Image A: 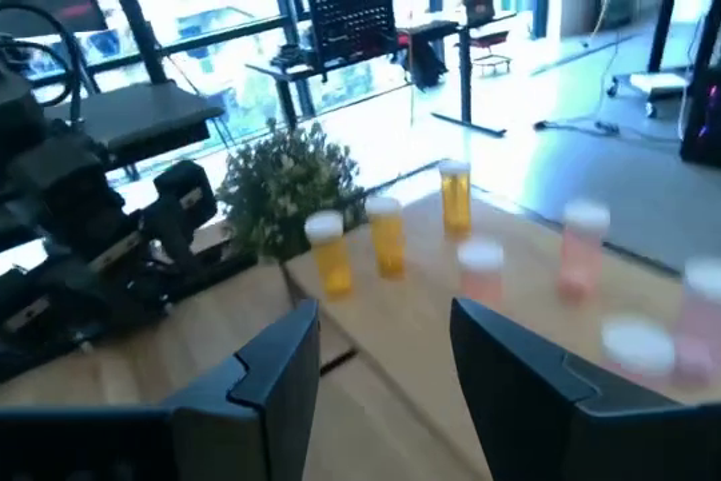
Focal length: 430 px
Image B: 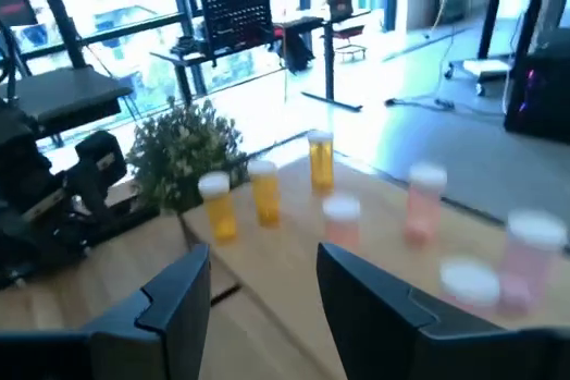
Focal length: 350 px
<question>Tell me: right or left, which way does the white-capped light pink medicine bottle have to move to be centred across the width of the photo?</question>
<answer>left</answer>
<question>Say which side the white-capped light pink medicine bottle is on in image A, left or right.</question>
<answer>right</answer>
